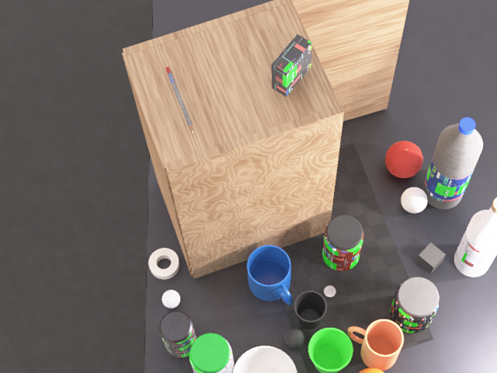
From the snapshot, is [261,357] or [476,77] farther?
[476,77]

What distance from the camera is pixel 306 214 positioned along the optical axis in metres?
1.950

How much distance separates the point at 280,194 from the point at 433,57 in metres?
0.670

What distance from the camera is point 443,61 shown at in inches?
88.82

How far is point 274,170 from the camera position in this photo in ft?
5.596

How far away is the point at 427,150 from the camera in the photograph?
216.0cm

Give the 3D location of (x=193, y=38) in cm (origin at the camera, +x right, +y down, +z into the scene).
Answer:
(-9.6, -25.8, 166.8)

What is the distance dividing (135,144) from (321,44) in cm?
128.9

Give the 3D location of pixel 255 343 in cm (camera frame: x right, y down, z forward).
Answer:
(1.5, 32.6, 198.6)

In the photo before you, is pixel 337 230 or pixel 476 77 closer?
pixel 337 230

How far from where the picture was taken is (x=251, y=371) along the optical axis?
1956 millimetres

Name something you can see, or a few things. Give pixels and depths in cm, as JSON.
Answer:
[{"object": "mug", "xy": [380, 342], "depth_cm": 197.2}]

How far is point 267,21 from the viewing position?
5.506ft

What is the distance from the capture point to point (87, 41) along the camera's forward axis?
3.212 meters

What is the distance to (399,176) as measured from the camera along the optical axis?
6.890 feet

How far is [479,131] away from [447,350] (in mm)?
521

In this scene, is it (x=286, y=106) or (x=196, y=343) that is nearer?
(x=286, y=106)

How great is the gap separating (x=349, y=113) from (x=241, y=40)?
565 mm
